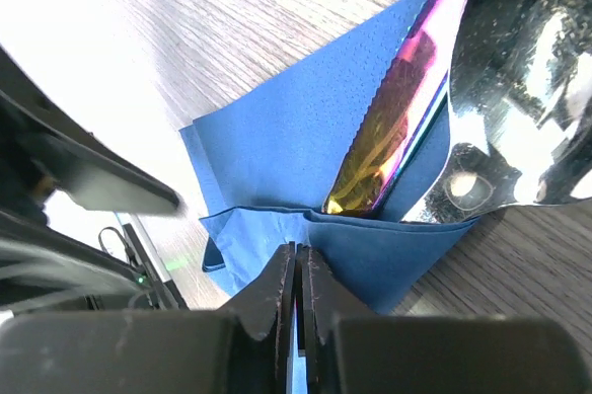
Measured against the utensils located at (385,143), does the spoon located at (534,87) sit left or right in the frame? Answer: Right
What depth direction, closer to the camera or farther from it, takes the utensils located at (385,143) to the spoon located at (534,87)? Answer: Closer
